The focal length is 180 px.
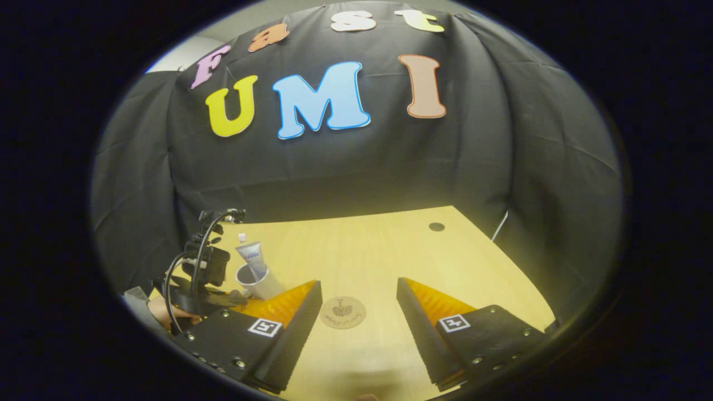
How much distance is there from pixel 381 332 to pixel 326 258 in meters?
0.259

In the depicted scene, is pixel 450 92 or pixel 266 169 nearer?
pixel 450 92

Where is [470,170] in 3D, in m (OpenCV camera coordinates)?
(0.428, -0.149, 0.563)

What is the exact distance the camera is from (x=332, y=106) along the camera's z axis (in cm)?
52.9

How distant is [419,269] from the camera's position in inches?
14.65

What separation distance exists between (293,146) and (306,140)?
0.058 metres

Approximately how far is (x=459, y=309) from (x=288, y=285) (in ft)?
1.191

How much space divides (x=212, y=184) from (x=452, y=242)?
102.0 centimetres

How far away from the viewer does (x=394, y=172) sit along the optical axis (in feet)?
2.036

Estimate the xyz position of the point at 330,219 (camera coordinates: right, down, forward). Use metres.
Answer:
(-0.096, 0.058, 0.650)

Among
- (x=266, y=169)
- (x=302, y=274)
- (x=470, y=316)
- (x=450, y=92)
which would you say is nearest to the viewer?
(x=470, y=316)

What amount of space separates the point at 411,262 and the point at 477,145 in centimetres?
52.1

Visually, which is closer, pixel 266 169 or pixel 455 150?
pixel 455 150

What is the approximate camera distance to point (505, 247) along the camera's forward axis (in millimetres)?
549

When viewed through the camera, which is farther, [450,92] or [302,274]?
[450,92]

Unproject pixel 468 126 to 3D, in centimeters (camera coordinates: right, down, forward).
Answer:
(40.1, -32.5, 49.4)

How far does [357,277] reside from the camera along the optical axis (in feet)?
1.211

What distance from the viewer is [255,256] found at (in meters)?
0.283

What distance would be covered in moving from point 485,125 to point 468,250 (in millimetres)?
504

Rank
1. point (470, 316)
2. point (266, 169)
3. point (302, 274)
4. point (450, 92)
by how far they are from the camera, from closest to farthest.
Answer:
1. point (470, 316)
2. point (302, 274)
3. point (450, 92)
4. point (266, 169)

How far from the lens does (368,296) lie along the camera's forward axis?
312mm

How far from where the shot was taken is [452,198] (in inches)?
25.49

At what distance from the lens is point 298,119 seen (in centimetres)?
56.5
